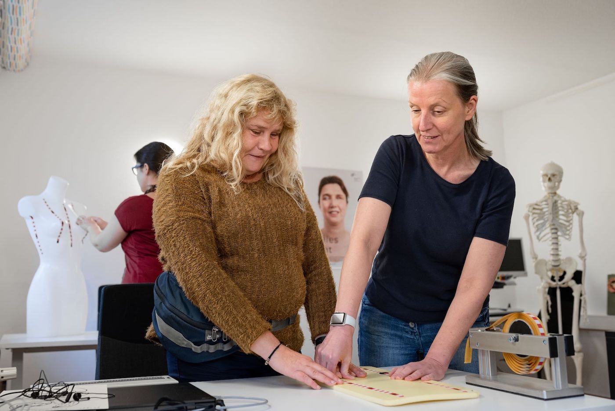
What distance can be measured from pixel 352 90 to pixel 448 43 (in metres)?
1.35

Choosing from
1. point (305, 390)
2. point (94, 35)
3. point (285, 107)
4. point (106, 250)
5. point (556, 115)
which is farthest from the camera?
point (556, 115)

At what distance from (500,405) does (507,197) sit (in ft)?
2.06

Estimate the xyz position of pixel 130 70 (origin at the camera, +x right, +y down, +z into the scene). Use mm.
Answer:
(-1549, -1179, 4816)

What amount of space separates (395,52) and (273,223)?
348 centimetres

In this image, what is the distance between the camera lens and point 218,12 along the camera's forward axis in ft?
12.4

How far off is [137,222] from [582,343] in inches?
159

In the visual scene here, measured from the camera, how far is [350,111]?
564cm

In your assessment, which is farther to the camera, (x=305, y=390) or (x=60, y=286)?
(x=60, y=286)

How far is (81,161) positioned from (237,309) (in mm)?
3793

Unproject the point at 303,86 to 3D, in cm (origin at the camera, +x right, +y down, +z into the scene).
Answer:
(-4, -117, 540)

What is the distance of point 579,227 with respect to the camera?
4.77 m

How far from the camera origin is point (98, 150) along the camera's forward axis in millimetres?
4617

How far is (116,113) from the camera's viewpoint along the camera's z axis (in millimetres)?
4715

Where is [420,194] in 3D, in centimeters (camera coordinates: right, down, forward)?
(31, -3, 151)

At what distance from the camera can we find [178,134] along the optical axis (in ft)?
16.3

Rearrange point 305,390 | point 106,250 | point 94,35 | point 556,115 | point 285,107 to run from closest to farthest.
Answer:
point 305,390 < point 285,107 < point 106,250 < point 94,35 < point 556,115

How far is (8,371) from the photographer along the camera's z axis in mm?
1719

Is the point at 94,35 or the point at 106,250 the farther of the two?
the point at 94,35

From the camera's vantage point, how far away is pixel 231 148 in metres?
1.39

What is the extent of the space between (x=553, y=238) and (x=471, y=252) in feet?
12.2

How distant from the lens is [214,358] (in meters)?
1.31

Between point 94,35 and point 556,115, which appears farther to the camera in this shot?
point 556,115
